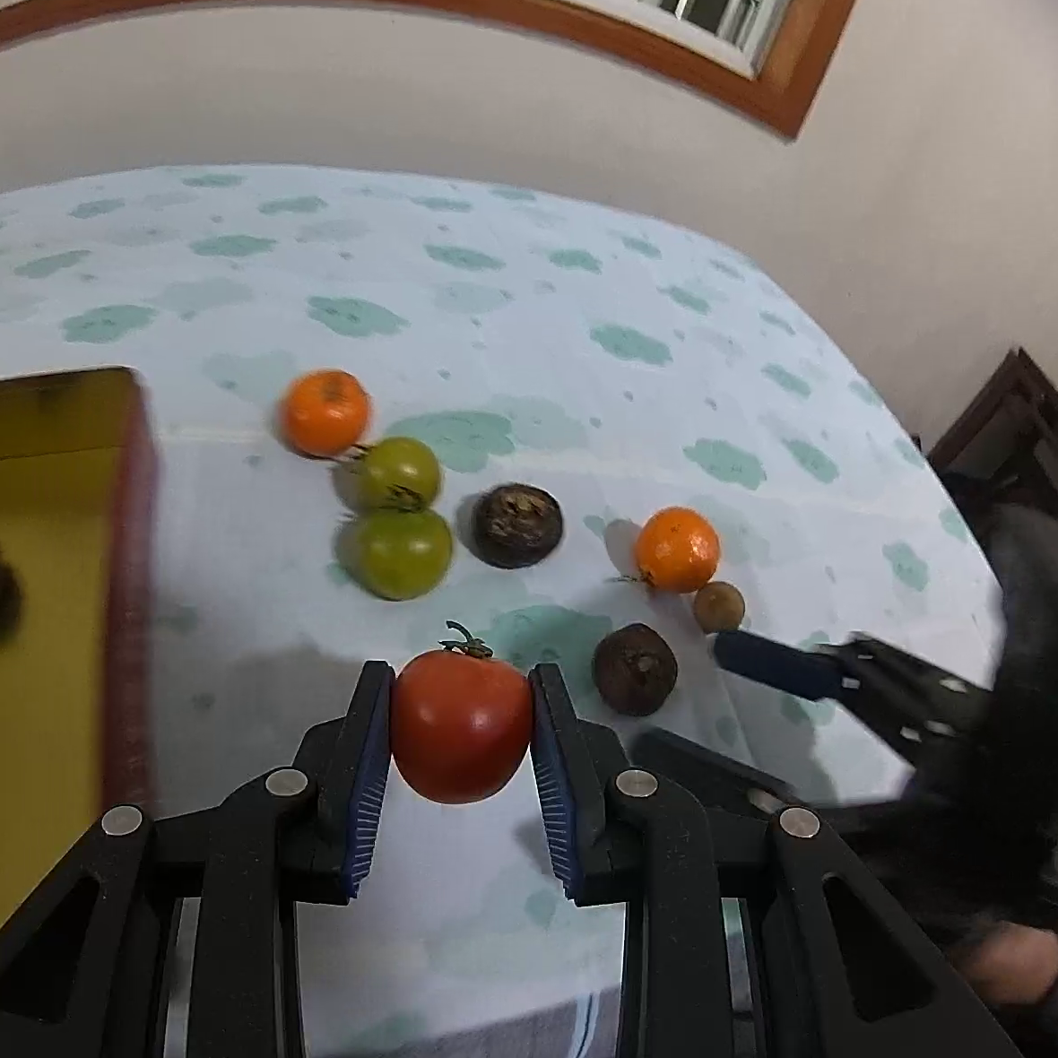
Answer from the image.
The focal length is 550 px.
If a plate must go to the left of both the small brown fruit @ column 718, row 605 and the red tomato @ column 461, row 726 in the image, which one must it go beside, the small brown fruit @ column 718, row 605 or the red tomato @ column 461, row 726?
the red tomato
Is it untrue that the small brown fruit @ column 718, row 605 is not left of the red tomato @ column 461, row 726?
no
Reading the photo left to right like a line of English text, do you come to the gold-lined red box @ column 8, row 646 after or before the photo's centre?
before
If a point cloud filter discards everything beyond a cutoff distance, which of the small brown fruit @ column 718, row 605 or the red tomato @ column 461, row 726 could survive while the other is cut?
the red tomato
